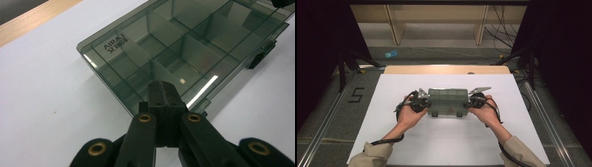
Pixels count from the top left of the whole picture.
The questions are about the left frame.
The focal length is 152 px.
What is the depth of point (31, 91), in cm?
19.7
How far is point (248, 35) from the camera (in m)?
0.155
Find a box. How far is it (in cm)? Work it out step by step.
Location: (181, 44)
Opposite edges: (83, 58), (263, 58)
Apparent size = 263 - 83 = 180 px
True size ≈ 19.6 cm
Depth = focal length * true size / apparent size = 152 * 19.6 / 180 = 16.6 cm
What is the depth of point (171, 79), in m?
0.143
